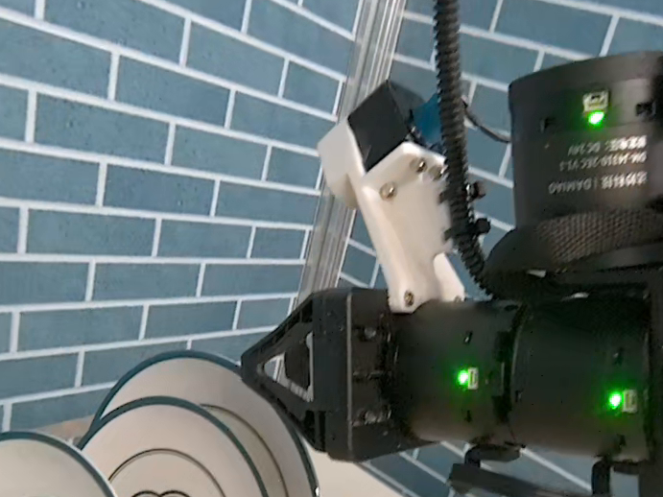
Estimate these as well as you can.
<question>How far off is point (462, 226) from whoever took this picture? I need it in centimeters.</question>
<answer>22.9 centimeters from the camera.</answer>
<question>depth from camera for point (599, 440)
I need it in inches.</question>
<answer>Looks like 7.2 inches.</answer>
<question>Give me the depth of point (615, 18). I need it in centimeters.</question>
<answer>Maybe 64.2 centimeters.</answer>
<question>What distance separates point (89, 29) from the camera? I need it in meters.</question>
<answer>Looks like 0.570 meters.</answer>
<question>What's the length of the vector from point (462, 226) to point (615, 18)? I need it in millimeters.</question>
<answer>About 508 millimeters, straight-line.</answer>
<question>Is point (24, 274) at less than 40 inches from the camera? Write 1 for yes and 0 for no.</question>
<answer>1</answer>
